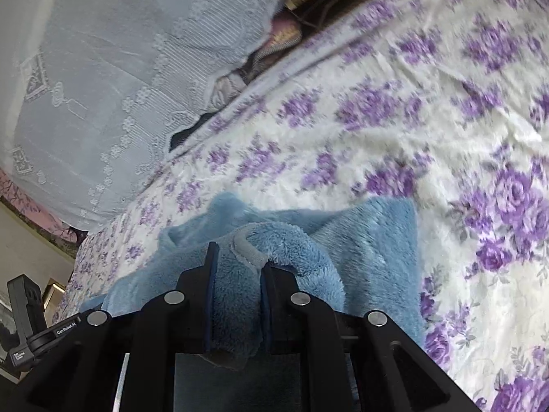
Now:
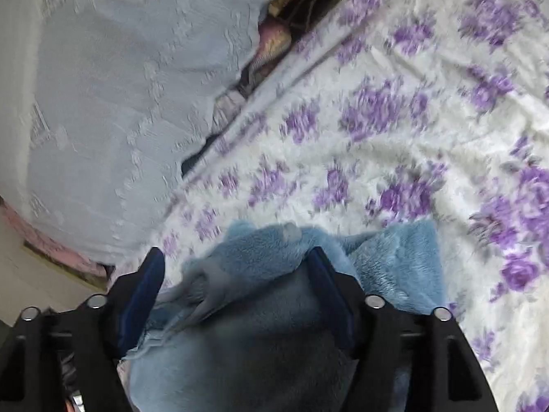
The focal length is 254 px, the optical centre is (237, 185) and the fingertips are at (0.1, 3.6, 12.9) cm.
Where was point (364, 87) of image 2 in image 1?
[364, 86]
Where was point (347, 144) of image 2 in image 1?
[340, 132]
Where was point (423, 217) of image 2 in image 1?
[405, 198]
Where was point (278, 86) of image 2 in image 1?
[282, 75]
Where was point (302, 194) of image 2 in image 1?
[291, 173]
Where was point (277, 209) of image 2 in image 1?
[264, 185]
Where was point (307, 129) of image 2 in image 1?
[303, 116]
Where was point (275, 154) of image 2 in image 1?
[269, 135]
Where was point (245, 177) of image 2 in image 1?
[235, 154]
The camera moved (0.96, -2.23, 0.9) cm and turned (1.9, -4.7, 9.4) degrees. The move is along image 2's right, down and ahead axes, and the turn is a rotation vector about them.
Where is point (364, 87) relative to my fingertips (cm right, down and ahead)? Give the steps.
In image 1: (364, 86)
Lens distortion: too large to triangulate
Estimated depth: about 19.8 cm
Right of the camera: about 11.6 cm
Down from the camera: about -9.0 cm
From the fingertips = (right, down, depth) - fingertips = (11.6, -9.0, 19.8) - (0.1, 3.6, 12.9) = (11.5, -12.6, 6.9) cm
Between the fingers? no
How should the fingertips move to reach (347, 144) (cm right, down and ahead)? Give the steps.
In image 1: (340, 132)
Lens distortion: too large to triangulate
Estimated depth: about 20.6 cm
Right of the camera: about 9.6 cm
Down from the camera: about -3.6 cm
From the fingertips = (right, down, depth) - fingertips = (9.6, -3.6, 20.6) - (0.1, 3.6, 12.9) = (9.5, -7.2, 7.7) cm
Between the fingers? no
